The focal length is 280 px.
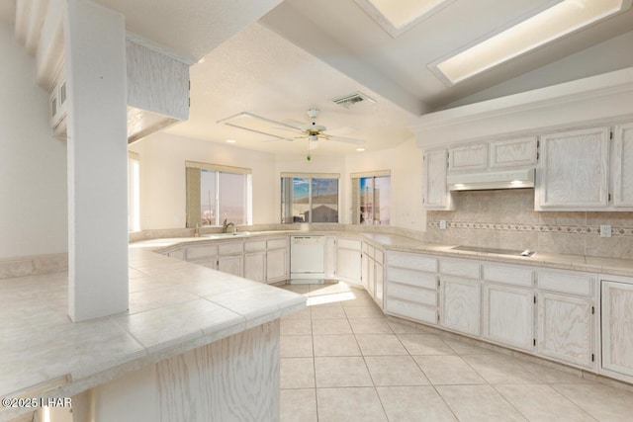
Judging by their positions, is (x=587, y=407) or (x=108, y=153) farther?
(x=587, y=407)

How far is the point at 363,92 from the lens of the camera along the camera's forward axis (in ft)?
8.60

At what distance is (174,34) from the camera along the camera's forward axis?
4.04 ft

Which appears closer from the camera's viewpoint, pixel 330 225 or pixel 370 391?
pixel 370 391

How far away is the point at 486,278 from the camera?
274cm

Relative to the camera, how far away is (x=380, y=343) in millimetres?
2885

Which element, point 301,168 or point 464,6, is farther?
point 301,168

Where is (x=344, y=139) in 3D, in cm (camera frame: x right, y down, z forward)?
(34, -87, 339)

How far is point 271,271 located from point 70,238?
391cm

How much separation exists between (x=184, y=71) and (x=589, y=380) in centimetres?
371

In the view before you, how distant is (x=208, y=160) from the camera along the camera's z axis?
462cm

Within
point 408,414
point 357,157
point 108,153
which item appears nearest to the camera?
point 108,153

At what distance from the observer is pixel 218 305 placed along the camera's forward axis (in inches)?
45.6

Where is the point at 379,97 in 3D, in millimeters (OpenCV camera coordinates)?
(616, -1116, 2719)

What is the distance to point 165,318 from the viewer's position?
1.03m

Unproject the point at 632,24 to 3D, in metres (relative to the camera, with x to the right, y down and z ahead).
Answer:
(2.72, -1.61, 2.38)

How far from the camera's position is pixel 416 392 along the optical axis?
211cm

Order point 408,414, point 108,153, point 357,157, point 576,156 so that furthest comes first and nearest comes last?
point 357,157 → point 576,156 → point 408,414 → point 108,153

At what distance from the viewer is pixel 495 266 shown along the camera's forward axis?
2697 millimetres

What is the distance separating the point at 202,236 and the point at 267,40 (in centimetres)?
328

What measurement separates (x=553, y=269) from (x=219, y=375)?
276 cm

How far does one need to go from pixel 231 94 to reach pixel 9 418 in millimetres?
2600

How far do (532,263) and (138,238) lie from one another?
4430 millimetres
